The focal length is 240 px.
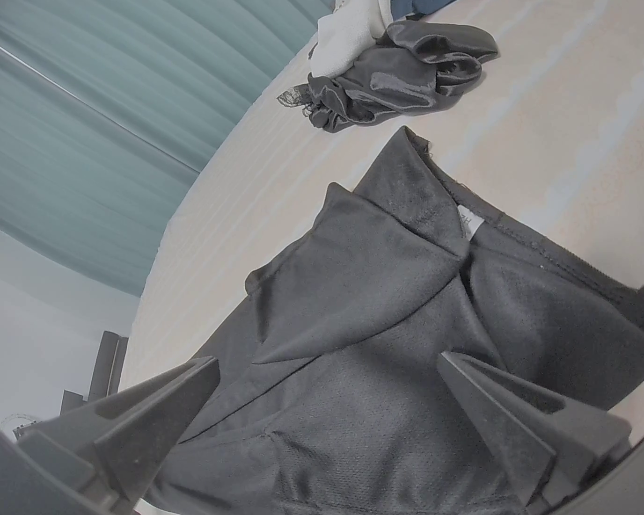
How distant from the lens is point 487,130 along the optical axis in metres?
0.136

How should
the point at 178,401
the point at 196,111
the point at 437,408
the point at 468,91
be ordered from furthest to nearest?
the point at 196,111
the point at 468,91
the point at 437,408
the point at 178,401

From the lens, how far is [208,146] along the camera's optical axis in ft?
4.686

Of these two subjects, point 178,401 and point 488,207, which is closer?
point 178,401

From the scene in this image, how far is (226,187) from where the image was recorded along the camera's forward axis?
24.18 inches

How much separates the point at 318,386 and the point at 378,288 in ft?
0.239

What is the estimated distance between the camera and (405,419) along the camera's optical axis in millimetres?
103

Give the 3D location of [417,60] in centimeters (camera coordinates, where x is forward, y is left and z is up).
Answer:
(16.9, -8.7, 17.6)

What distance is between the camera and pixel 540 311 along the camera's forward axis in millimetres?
82

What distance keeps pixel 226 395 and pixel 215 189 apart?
0.669m

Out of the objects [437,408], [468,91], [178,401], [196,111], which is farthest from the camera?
[196,111]

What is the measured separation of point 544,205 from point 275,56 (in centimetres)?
161.6

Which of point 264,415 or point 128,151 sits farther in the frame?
point 128,151

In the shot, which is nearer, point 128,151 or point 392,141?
point 392,141

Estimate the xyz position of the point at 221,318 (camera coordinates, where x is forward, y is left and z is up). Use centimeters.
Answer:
(31.7, 13.8, -8.5)

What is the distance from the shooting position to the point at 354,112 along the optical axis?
0.244 meters

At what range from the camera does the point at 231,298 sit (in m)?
0.315

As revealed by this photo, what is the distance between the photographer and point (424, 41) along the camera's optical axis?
0.152 meters

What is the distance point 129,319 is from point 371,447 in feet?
8.966

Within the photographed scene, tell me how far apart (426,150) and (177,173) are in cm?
177.8

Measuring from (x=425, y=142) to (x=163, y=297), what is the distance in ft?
2.537

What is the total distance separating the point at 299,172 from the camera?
0.317m

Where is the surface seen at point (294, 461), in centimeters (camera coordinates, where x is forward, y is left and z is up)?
(13.0, 1.8, -13.1)
